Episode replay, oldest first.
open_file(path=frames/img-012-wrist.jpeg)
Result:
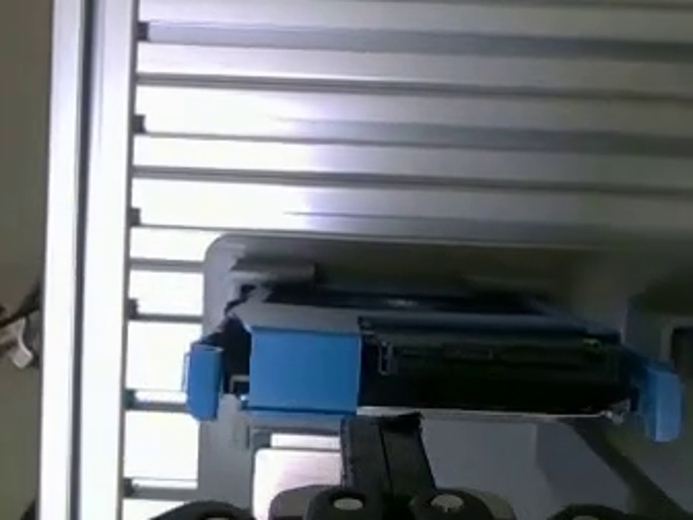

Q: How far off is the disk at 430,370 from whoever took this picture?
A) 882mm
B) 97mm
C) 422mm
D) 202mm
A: D
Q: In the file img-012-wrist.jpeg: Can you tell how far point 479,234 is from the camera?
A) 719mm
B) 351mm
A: B
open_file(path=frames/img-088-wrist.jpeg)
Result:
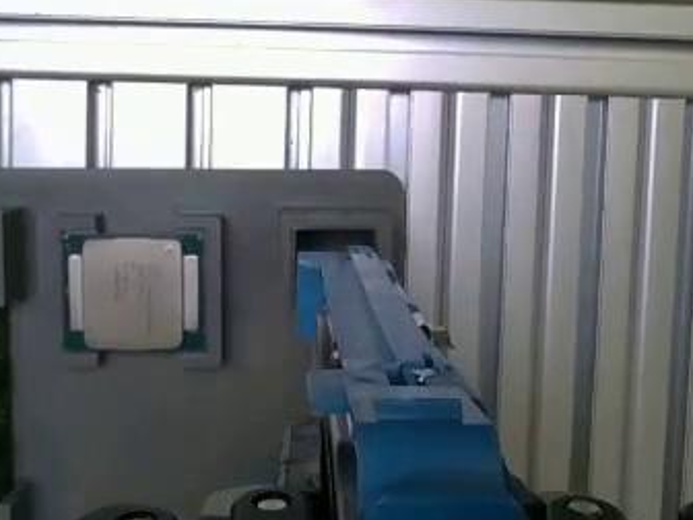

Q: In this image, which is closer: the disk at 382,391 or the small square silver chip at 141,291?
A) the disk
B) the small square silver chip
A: A
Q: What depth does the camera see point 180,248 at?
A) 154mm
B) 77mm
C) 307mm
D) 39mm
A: C
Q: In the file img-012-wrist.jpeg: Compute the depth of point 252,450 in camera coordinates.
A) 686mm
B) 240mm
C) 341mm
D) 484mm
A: C
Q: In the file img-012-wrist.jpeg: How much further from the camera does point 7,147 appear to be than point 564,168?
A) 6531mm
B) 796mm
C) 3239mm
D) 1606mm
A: B
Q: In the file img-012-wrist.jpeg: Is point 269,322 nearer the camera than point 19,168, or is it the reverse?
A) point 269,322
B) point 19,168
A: A
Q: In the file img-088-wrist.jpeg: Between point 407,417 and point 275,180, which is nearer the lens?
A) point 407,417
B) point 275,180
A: A
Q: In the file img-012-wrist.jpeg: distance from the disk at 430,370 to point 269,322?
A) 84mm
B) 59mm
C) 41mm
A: C
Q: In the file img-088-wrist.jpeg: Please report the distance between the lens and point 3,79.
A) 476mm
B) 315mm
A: B
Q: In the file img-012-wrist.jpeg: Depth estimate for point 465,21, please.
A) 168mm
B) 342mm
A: B
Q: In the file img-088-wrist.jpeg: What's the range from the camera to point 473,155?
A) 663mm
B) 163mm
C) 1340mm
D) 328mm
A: D
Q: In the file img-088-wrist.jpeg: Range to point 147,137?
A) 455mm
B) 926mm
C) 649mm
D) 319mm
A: D
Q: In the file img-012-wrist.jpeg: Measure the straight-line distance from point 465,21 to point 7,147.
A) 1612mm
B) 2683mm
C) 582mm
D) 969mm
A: D
